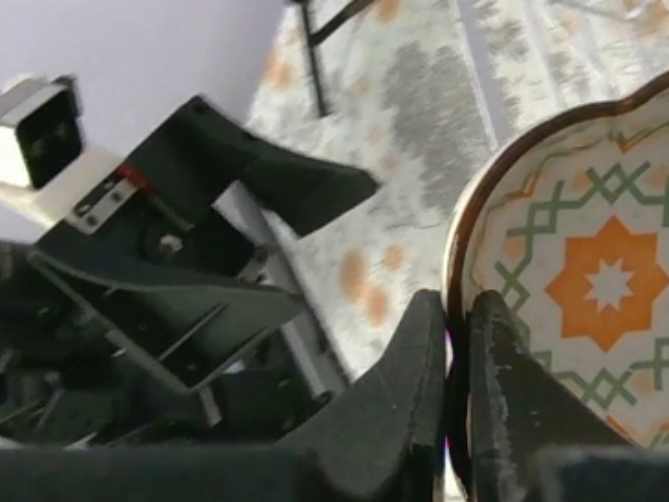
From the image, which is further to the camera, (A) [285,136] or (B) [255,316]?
(A) [285,136]

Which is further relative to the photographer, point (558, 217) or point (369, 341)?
point (369, 341)

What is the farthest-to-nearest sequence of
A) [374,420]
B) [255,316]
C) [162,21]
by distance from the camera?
[162,21] > [255,316] > [374,420]

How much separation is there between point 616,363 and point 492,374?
75mm

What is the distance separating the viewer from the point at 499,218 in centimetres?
14.9

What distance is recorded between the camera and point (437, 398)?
0.094m

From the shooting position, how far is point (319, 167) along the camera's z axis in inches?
17.13

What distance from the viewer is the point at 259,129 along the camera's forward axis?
75.9 cm

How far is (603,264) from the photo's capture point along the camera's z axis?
6.24 inches

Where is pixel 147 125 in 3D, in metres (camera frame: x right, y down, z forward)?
(-0.181, -0.125, 0.817)

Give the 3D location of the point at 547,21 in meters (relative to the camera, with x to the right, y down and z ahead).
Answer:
(0.120, -0.130, 0.430)

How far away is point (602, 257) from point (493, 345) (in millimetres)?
61

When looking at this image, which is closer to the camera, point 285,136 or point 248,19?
point 285,136

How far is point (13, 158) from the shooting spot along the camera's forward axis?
15.90 inches

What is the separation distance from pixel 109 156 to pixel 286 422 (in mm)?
271

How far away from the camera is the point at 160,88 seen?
31.29 inches

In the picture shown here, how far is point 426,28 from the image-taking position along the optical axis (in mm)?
534

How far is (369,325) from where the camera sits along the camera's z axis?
579mm

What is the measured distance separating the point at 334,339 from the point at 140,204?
0.230 meters

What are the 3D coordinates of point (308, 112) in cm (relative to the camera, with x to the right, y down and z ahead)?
(-2.0, -11.7, 67.6)

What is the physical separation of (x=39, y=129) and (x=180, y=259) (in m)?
0.094

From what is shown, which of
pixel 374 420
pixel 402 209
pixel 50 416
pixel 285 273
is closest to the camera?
pixel 374 420

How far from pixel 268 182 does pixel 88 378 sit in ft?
0.548
